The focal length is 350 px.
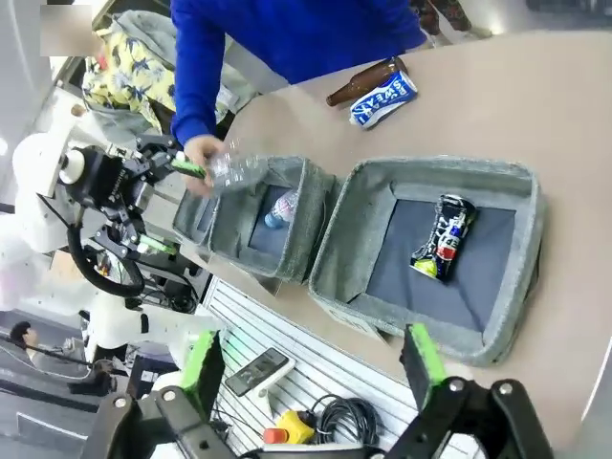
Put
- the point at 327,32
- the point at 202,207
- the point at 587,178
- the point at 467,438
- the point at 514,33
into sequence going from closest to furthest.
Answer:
1. the point at 587,178
2. the point at 467,438
3. the point at 327,32
4. the point at 202,207
5. the point at 514,33

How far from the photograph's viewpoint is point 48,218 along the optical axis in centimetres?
34.9

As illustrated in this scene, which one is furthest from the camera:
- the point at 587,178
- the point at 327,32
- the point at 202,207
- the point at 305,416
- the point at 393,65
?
the point at 202,207

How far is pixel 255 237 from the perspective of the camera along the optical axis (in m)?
0.796

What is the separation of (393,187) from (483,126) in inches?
7.00

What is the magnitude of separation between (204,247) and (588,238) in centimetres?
80.8

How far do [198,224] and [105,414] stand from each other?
1051 mm

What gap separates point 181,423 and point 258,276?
60.9 cm

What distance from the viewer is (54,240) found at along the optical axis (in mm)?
371

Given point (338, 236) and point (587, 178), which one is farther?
point (338, 236)

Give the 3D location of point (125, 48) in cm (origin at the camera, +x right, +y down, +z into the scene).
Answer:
(-66.0, -68.7, 101.0)

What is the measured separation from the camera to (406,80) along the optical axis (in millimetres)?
570

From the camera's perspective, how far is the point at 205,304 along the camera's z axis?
3.813 ft

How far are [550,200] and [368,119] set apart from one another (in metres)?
0.373

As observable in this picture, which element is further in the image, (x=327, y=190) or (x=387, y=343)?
(x=327, y=190)

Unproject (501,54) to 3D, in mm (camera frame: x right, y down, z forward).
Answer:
(338, -315, 471)

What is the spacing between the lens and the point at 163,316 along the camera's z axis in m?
0.967

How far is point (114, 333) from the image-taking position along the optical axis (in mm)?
863

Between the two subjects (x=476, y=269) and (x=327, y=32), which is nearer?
(x=476, y=269)

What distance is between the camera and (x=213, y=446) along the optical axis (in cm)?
7.6

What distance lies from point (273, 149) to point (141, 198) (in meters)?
0.585

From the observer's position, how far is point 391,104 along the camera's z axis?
60.3 centimetres

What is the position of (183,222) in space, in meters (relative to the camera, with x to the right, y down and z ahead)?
(-0.401, -0.045, 1.076)
